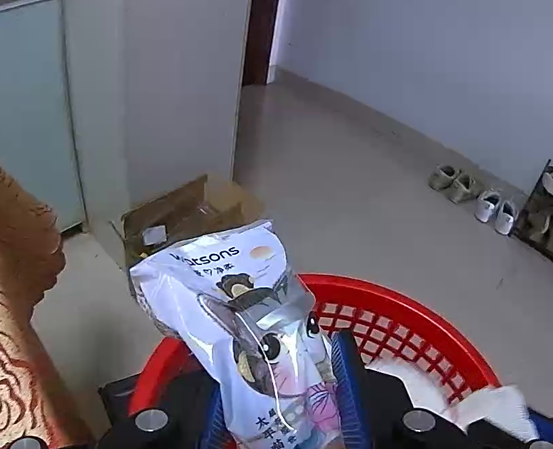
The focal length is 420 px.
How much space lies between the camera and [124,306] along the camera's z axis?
1029 mm

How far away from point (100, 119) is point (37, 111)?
0.634 feet

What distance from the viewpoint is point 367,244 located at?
133.4 centimetres

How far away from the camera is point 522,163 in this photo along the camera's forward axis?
1.559m

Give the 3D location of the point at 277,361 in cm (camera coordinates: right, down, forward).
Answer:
(0.0, 3.3, 9.8)

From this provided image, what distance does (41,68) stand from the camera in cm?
80.3

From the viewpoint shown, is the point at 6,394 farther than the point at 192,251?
Yes

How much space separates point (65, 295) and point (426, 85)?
165.2 cm

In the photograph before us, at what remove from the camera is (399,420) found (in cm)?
7.4

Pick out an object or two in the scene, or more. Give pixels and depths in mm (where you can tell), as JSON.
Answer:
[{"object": "red mesh basket", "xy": [413, 333]}, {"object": "cardboard box", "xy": [182, 211], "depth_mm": 1003}]

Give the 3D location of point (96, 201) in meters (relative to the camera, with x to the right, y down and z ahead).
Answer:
(-0.482, -0.065, 1.049)

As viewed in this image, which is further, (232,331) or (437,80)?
(437,80)

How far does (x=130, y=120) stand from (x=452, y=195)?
1.307 m

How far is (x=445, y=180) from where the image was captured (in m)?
1.616

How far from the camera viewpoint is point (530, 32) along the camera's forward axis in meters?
1.298

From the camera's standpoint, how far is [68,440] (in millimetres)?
155

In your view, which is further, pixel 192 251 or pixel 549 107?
pixel 549 107

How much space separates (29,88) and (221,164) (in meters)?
0.528
